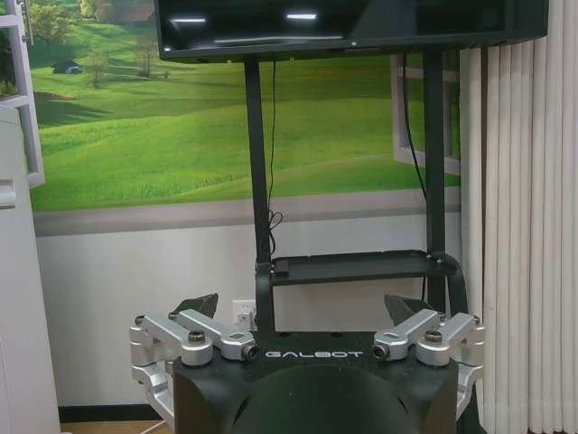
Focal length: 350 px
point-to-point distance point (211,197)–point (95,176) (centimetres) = 40
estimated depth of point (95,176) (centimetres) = 119
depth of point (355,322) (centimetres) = 122
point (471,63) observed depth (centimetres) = 99
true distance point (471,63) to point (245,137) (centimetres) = 70
